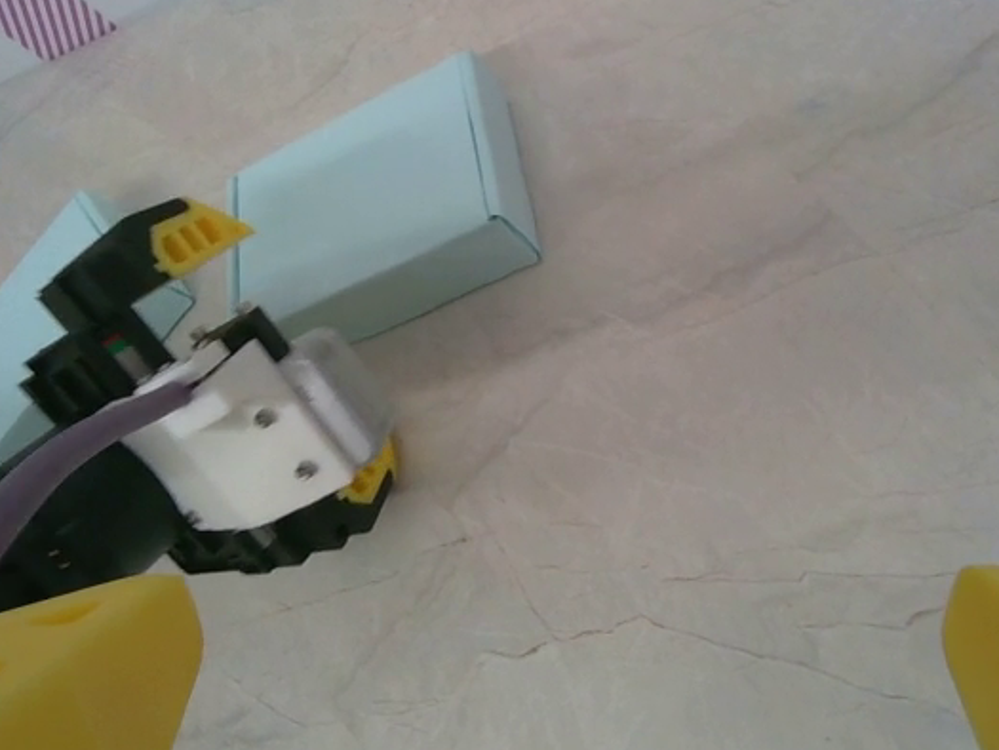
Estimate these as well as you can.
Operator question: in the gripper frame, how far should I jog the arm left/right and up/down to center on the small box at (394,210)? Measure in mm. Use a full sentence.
Aligning the claw with the small box at (394,210) in gripper coordinates takes 77 mm to the left and 30 mm down.
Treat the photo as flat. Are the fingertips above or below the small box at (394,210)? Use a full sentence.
The fingertips appear below the small box at (394,210) in the photo.
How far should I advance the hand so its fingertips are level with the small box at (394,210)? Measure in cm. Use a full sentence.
The gripper's remaining advance to be level with the small box at (394,210) is 26.2 cm.
